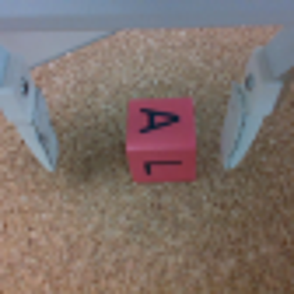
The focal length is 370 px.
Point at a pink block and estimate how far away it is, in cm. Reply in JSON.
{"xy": [152, 141], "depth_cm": 18.3}
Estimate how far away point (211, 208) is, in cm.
20.0
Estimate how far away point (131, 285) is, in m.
0.179
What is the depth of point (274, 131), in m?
0.228
